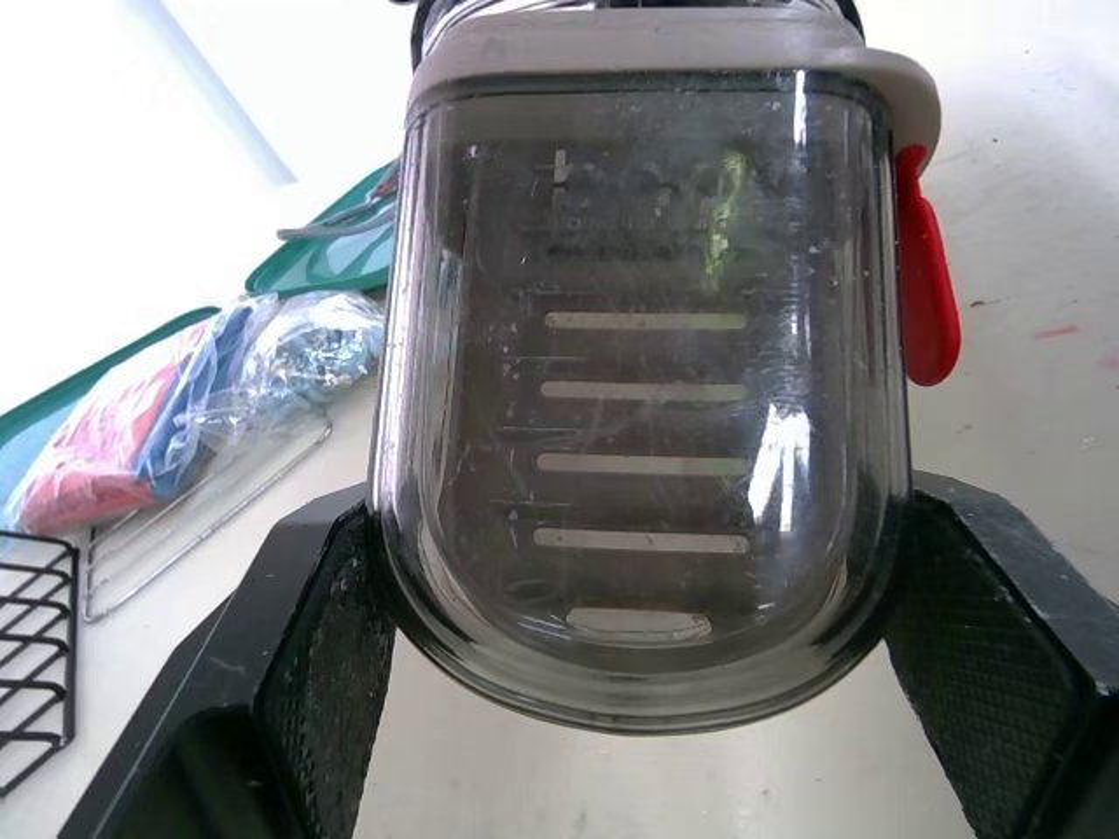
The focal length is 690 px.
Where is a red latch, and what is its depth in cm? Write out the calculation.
Location: (925, 263)
Edges: (918, 145), (935, 384)
Size in the image = sqrt((935 - 918)^2 + (384 - 145)^2) = 240 px
Physical size: about 3.0 cm
Distance = focal length * physical size / size in the image = 690 * 3.0 / 240 = 8.6 cm
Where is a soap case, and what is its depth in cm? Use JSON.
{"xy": [639, 402], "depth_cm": 7.9}
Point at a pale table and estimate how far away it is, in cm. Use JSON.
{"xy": [1032, 156], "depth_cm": 26.6}
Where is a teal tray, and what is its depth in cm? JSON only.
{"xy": [333, 256], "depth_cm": 53.8}
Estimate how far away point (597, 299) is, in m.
0.081
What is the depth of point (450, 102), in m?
0.085
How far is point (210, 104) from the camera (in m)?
0.883
